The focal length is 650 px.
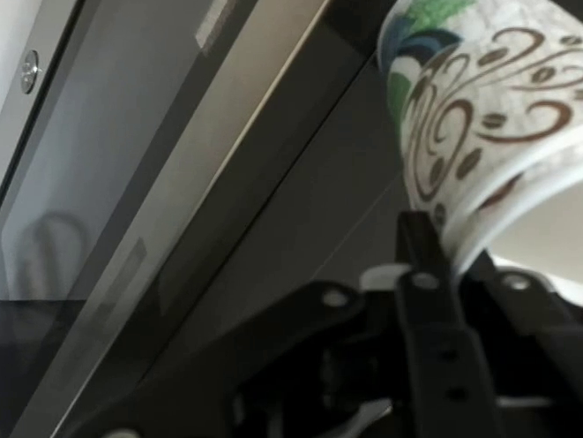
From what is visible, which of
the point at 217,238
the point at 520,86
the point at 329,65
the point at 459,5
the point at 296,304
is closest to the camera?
the point at 296,304

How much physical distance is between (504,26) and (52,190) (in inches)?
13.34

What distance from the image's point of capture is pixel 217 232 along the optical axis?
289mm

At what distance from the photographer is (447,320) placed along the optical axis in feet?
0.366

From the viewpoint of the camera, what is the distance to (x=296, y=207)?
29.6 cm

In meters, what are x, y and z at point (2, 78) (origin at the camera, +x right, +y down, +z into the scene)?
(-0.235, -0.115, 0.530)

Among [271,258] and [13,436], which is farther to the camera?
[13,436]

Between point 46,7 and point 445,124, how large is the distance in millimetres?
399

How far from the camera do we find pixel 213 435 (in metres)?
0.090

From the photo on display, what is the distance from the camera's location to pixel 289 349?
0.106m

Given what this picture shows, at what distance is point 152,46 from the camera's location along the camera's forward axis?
1.086 ft

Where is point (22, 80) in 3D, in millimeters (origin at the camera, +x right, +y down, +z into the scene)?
(-201, -104, 488)

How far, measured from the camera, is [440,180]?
0.153 metres

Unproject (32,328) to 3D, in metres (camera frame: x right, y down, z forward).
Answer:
(-0.171, 0.072, 0.438)

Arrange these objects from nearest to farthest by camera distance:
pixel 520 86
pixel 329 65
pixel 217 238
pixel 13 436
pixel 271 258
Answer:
pixel 520 86, pixel 329 65, pixel 217 238, pixel 271 258, pixel 13 436

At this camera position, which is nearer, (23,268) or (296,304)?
(296,304)

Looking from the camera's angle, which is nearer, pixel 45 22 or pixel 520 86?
pixel 520 86

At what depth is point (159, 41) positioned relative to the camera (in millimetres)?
326

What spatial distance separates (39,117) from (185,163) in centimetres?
22.4

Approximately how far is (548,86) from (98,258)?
0.272 meters

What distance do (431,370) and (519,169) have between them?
5.8cm

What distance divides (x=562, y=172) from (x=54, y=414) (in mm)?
342

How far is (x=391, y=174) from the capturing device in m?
0.307
